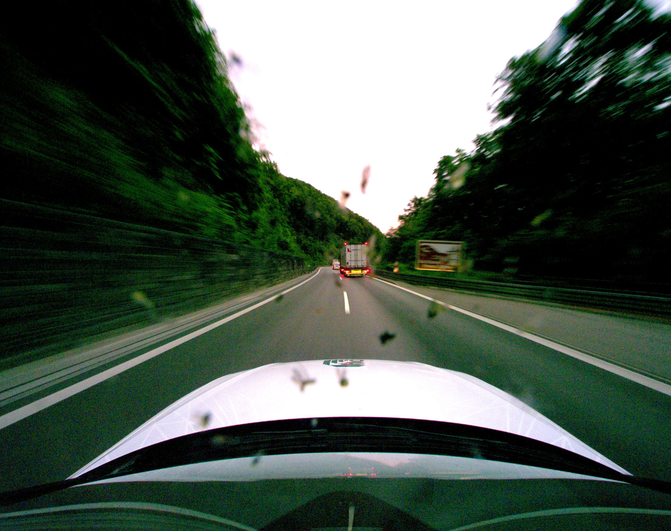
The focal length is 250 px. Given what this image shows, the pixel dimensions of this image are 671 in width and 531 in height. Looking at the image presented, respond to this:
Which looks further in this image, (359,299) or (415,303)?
(359,299)

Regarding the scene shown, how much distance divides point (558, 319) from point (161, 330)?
1107 centimetres

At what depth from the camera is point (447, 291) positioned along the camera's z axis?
50.2 feet

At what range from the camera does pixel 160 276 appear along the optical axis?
691cm

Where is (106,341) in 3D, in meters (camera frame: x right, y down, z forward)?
(-4.77, 1.57, 5.12)

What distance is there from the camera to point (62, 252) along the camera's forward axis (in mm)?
4526

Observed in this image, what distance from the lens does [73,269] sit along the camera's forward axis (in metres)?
4.72

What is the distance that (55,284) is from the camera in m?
4.40

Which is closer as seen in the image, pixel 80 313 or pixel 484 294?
pixel 80 313

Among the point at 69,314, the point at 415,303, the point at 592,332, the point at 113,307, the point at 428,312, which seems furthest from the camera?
the point at 415,303

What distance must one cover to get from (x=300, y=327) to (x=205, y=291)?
15.7ft

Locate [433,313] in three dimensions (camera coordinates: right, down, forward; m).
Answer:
(2.86, 1.49, 7.72)

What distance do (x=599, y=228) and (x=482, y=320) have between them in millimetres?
12844

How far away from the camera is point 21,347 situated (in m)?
3.89

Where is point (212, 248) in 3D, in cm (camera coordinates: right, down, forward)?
(-499, -59, 982)

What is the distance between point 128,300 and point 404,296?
9989 millimetres

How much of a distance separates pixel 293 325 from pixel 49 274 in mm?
4568

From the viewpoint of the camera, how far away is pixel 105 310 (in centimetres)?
526

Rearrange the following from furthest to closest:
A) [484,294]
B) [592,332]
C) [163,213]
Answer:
[484,294]
[163,213]
[592,332]

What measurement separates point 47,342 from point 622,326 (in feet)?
42.8

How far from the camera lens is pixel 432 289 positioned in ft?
52.7

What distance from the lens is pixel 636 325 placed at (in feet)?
23.9

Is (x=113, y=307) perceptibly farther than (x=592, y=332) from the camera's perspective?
No
